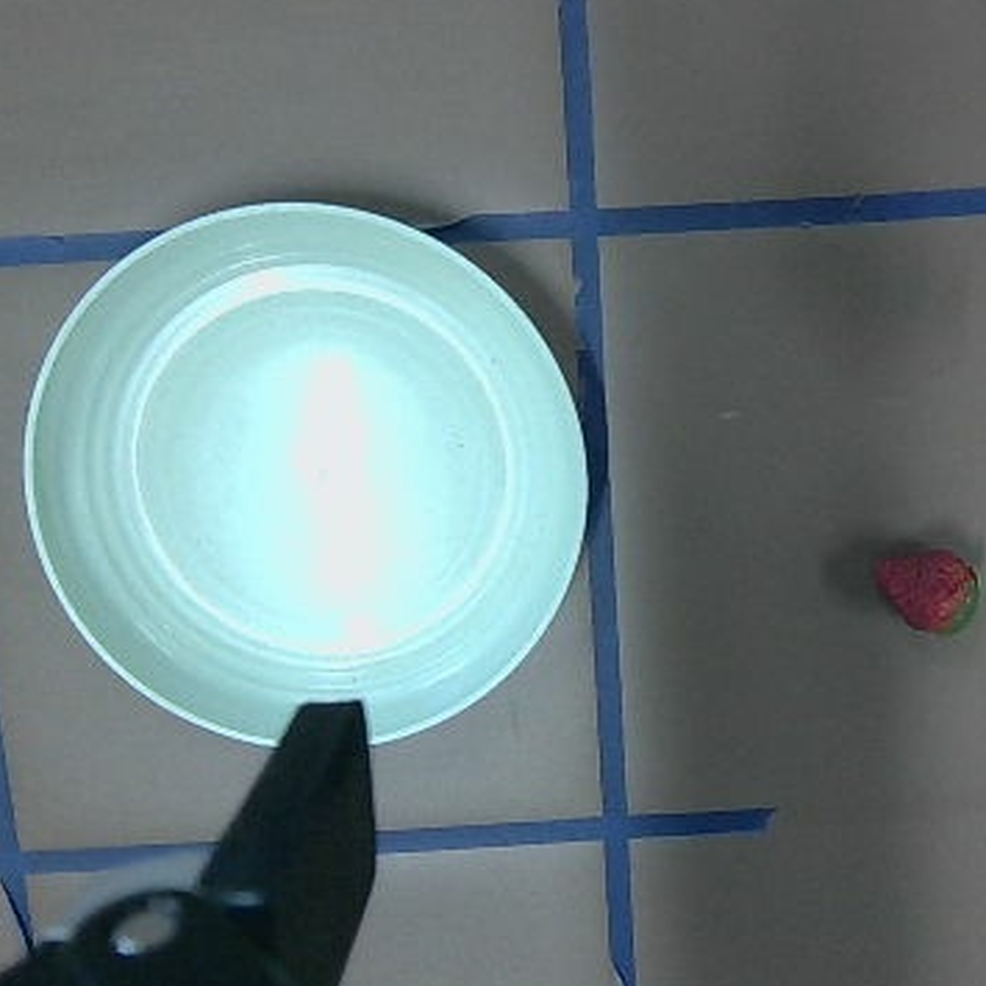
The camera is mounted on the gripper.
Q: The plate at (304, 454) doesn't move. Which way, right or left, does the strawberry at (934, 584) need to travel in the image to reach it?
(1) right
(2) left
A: 2
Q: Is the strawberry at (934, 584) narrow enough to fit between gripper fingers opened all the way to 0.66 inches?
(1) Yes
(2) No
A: 2
